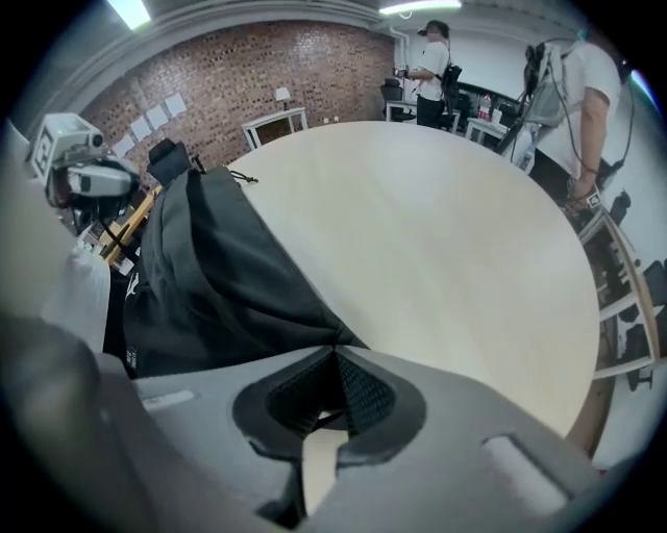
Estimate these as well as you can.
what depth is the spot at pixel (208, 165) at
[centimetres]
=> 174.3
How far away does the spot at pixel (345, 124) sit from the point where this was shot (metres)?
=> 0.510
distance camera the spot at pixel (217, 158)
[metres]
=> 1.771
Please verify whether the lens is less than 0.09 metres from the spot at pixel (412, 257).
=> No.
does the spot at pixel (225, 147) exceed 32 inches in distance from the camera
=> Yes.
